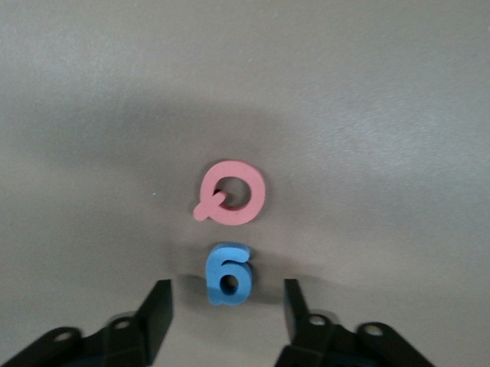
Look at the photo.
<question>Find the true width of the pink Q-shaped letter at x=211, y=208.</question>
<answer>1.2 inches</answer>
